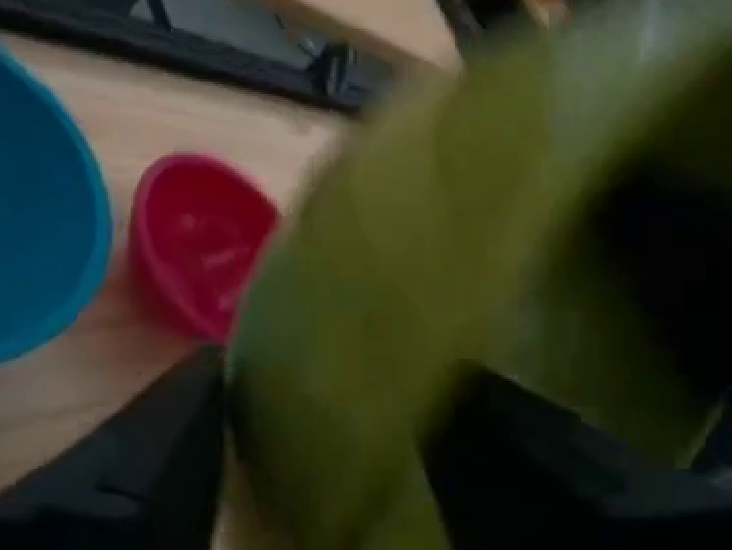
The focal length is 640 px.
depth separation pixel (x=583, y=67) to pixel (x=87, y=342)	21.7 centimetres
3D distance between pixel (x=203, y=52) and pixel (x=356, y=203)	42.9 centimetres
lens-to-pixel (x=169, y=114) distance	42.5 centimetres
